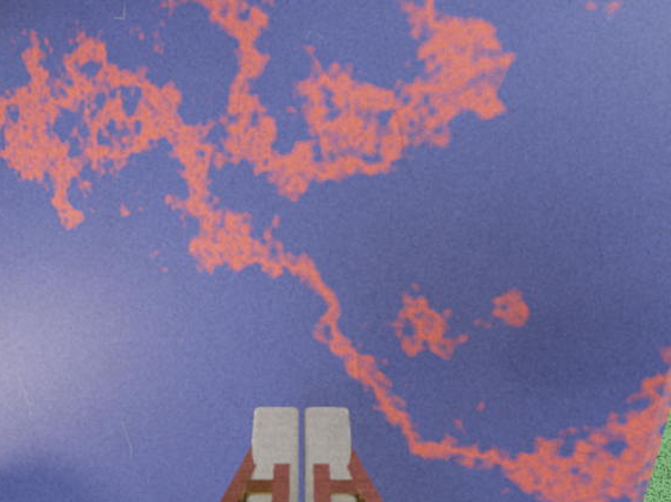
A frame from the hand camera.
Operator: How much more must the gripper move forward for its fingers to be level with point 57,326? Answer in metres.
Robot: ~0.049 m
Operator: What is the current distance between the fingertips and point 160,19? Answer in metres.
Robot: ~0.083 m
Operator: Tell me whether the jaws would still fall short of point 44,192 once pushed 0.04 m along their axis. Yes or no?
Robot: yes
Operator: With respect to the gripper, is point 57,326 located on the left or on the right?
Robot: left
Operator: lateral offset of point 44,192 from the gripper fingers? Answer in metres.
Robot: 0.059 m left
